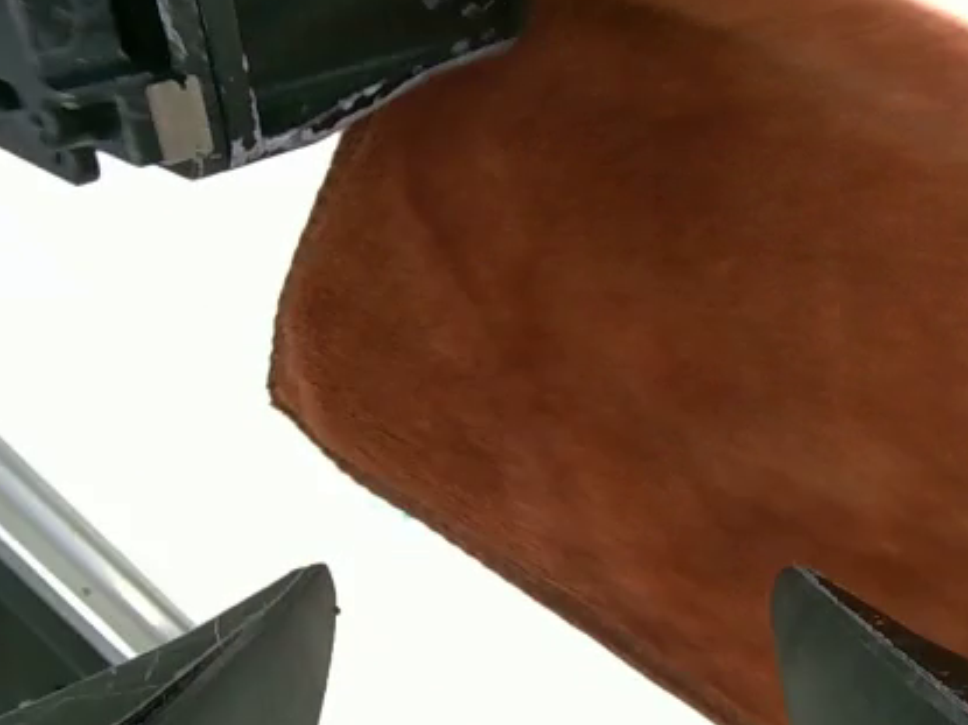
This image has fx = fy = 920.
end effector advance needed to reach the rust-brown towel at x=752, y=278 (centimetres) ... 6.8
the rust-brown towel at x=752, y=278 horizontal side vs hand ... right
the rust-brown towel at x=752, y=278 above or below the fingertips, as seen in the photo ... above
